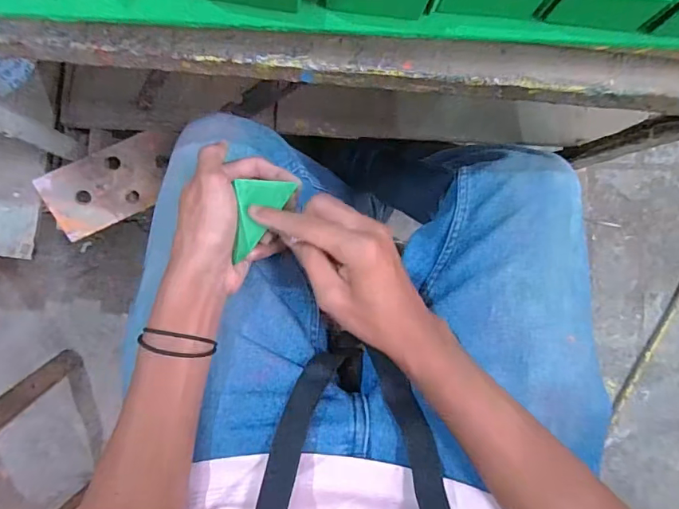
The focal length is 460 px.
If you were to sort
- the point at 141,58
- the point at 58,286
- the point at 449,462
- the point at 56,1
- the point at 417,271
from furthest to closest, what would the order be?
the point at 58,286 → the point at 417,271 → the point at 449,462 → the point at 141,58 → the point at 56,1

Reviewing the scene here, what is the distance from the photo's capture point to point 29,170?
58.8 cm

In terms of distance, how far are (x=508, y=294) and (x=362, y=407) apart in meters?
0.152

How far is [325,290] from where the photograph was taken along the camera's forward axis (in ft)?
1.002

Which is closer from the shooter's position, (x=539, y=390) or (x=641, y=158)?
(x=539, y=390)

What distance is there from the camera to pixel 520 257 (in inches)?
15.54

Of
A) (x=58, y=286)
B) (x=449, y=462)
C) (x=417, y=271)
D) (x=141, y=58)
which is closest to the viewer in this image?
(x=141, y=58)

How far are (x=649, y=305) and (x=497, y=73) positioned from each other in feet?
2.853

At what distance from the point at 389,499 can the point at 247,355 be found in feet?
0.473

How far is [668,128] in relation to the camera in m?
0.388

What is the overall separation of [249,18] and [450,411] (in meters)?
0.277

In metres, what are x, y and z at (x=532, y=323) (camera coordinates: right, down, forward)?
(0.155, 0.055, 0.373)

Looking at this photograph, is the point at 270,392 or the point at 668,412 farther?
the point at 668,412

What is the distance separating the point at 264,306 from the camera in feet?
1.193

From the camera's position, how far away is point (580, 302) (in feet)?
1.305

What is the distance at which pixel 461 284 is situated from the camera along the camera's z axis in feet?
1.317

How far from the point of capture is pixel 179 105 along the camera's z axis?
0.571 meters

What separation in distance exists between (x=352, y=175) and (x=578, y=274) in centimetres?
40.7

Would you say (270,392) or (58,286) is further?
(58,286)

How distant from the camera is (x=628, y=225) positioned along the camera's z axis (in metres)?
0.958

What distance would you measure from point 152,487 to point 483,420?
209 millimetres

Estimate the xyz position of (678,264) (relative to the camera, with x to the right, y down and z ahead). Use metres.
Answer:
(0.699, 0.019, 0.954)

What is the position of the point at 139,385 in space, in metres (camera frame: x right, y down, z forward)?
(-0.124, 0.081, 0.287)
